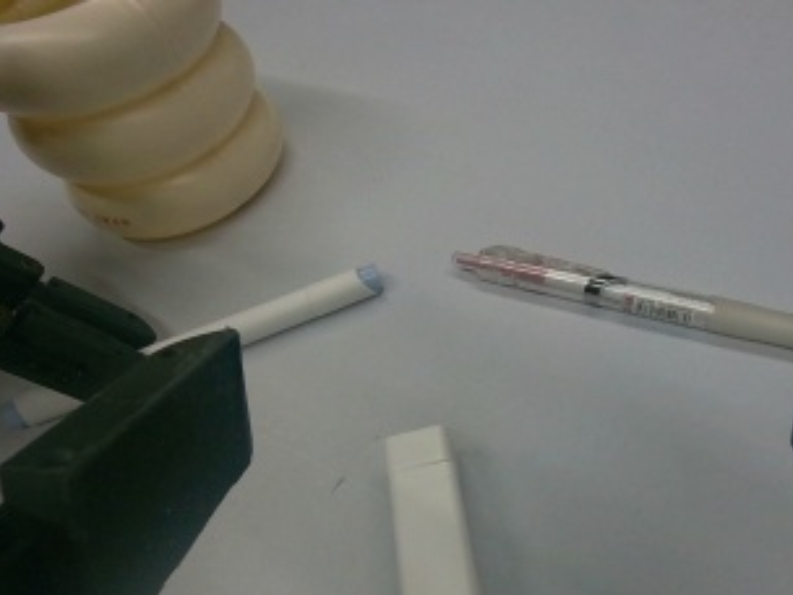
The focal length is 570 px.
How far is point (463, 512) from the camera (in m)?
0.15
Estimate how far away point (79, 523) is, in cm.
5.6
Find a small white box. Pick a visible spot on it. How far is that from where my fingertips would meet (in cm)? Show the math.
Where the fingertips would meet: at (510, 345), depth ≈ 11.2 cm
Small white box: at (434, 520), depth ≈ 14.7 cm
Ahead = object depth − fingertip depth = 14.7 − 11.2 = 3.5 cm
Right of the fingertips ≈ -1.7 cm
Down from the fingertips ≈ 4.8 cm
Total distance = √(ahead² + right² + down²) = √(3.5² + (-1.7)² + 4.8²) = 6.2 cm
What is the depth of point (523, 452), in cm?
17.6
